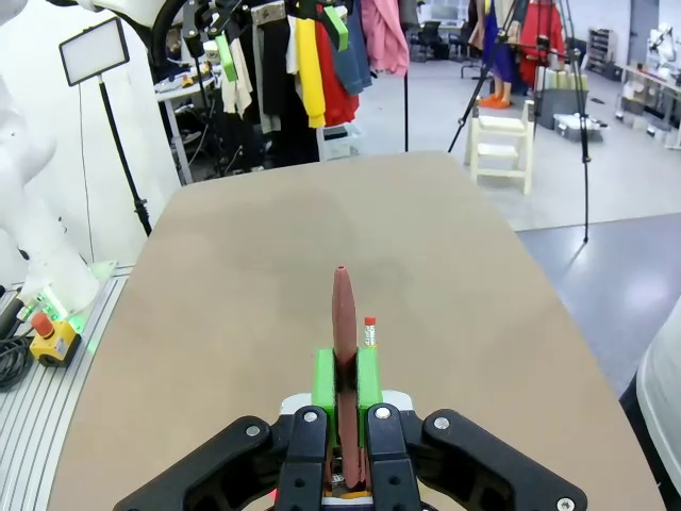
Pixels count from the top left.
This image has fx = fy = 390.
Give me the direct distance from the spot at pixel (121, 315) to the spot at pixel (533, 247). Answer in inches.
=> 81.8 in
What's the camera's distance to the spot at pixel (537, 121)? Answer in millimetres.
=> 3377 mm
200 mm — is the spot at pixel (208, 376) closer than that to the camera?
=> no
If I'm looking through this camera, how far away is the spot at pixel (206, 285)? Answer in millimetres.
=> 517 mm
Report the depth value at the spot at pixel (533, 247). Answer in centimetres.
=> 200.5 cm
